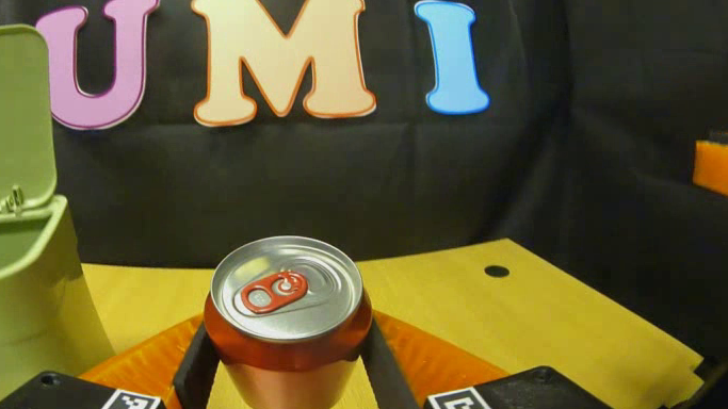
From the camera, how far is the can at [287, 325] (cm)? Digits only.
10.3
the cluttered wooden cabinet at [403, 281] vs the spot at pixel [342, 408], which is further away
Not in this picture
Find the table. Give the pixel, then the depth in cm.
[552, 318], 47.1 cm
